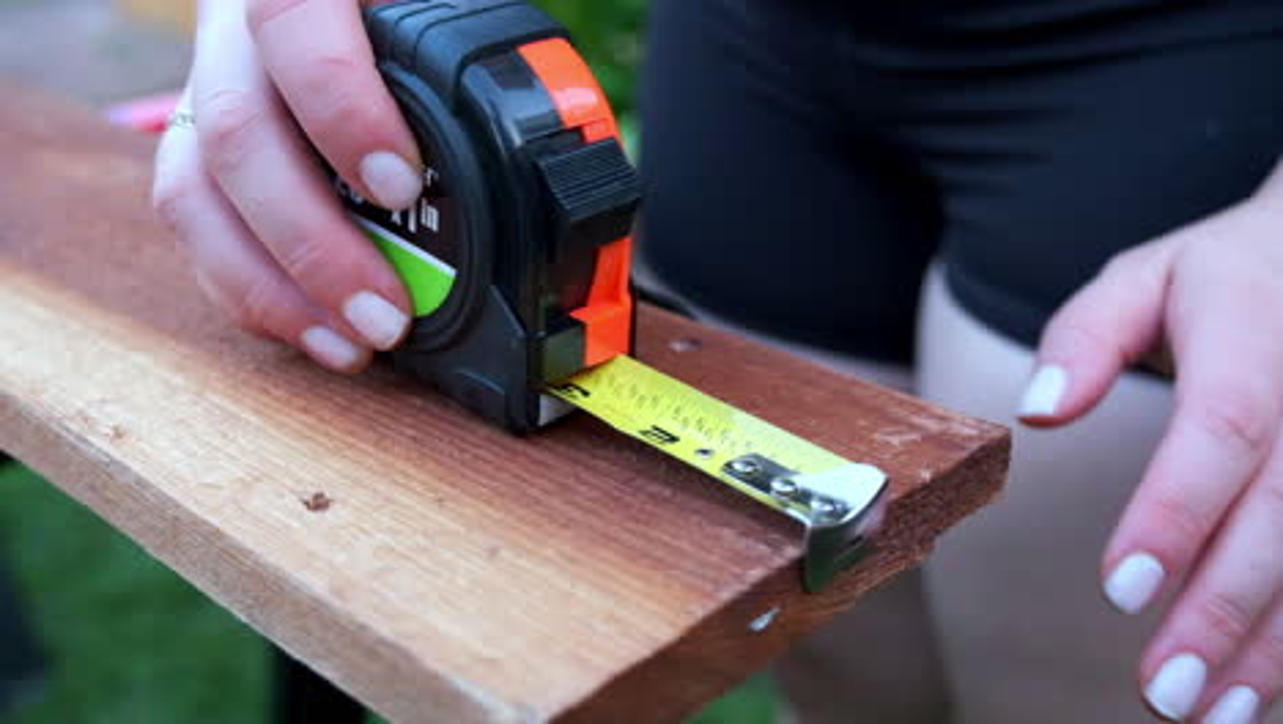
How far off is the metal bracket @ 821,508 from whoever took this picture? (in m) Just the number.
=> 0.377
